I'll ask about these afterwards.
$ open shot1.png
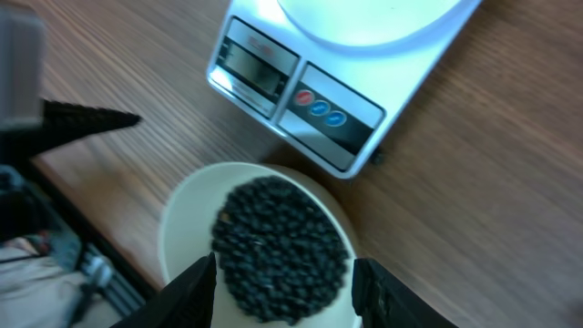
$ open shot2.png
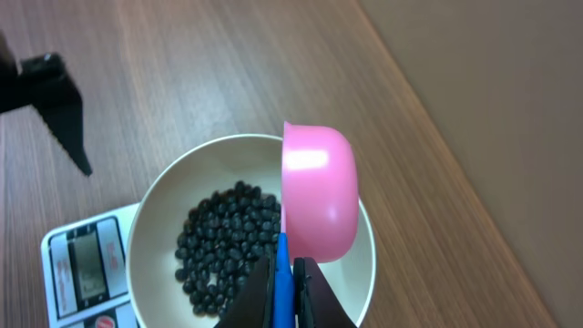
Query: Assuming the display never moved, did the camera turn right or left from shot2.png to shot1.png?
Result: left
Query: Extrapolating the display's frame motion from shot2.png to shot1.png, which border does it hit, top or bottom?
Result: top
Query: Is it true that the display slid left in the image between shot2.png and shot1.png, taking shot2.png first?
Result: no
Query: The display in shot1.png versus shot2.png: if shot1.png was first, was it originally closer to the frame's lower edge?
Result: no
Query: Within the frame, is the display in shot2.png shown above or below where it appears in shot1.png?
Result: below
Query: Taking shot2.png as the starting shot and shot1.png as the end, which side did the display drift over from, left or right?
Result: left
